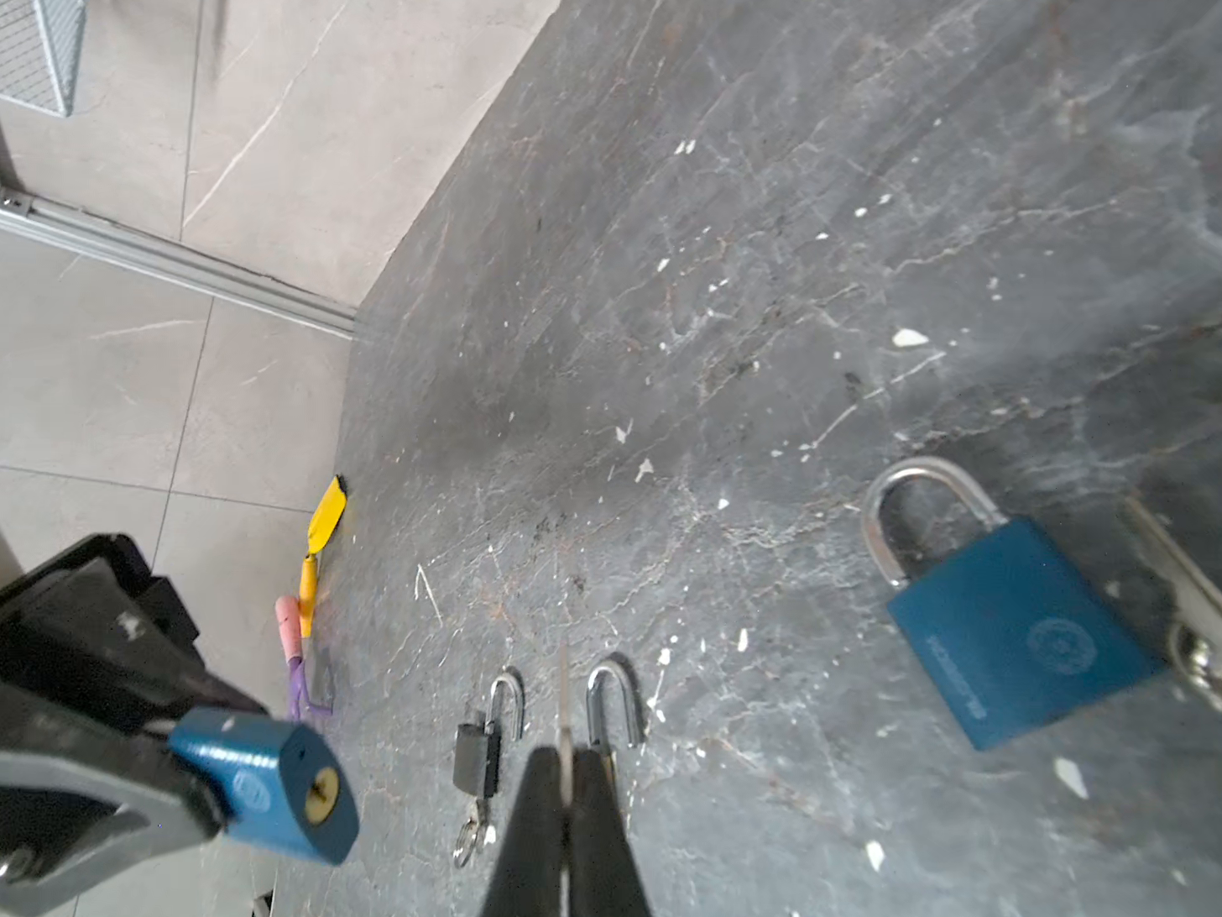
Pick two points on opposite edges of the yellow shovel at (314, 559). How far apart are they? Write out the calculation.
Physical size ~ 16.9 cm
Edge pixels: (300, 614), (338, 476)
Size in the image = sqrt((338 - 300)**2 + (614 - 476)**2) = 143 px
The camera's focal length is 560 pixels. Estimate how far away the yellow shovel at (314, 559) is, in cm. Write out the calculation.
Depth = focal length * physical size / size in the image = 560 * 16.9 / 143 = 66.2 cm
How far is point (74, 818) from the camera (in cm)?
14.6
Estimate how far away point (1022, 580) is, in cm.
12.1
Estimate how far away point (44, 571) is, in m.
0.175
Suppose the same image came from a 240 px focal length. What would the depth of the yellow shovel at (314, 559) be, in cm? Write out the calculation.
Depth = focal length * physical size / size in the image = 240 * 16.9 / 143 = 28.4 cm
